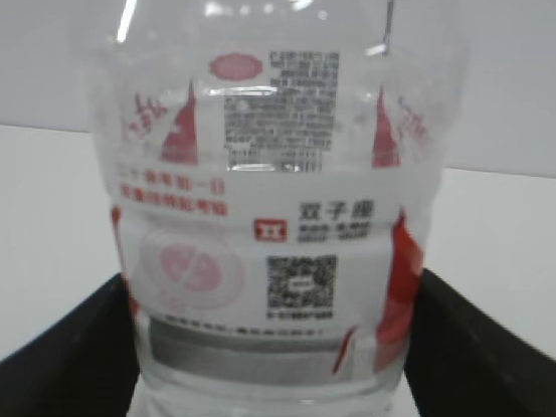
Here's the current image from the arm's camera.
Give me the direct distance from the surface at (475, 141) to the surface at (14, 11). (in mm)

Around 367mm.

Tell me by how much the surface at (84, 71) is farther from the camera than the surface at (512, 339). (in mm)

Around 316mm.

What's the camera depth reading for the surface at (415, 413) in mm?

Around 201mm.

Could you estimate how far the surface at (479, 396) is from the camera in mm?

Around 81mm.

I need to know which is nearer the camera, the surface at (475, 141) or the surface at (69, 290).

The surface at (69, 290).

How far from the camera would you say the surface at (14, 11) is in mm?

Around 387mm.

How much is the distance from the surface at (69, 290) to the surface at (479, 396) in mm?

Around 230mm.

